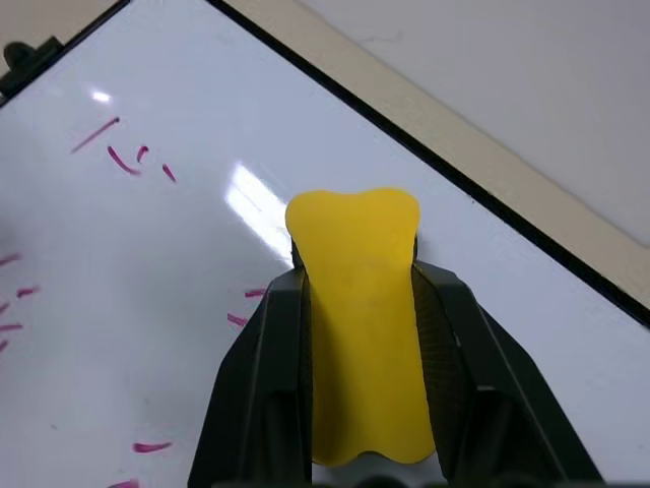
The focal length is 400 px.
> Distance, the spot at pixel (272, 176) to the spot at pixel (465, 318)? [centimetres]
8.7
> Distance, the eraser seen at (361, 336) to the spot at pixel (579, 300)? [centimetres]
6.8
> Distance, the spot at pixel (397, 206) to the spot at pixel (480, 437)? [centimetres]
5.6
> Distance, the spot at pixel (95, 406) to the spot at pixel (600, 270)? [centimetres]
15.7
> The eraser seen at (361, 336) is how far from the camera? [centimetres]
9.1
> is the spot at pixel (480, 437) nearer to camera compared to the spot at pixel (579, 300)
yes
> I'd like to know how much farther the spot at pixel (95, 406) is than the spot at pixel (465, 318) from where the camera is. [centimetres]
4.9
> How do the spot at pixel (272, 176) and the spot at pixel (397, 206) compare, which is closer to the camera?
spot at pixel (397, 206)
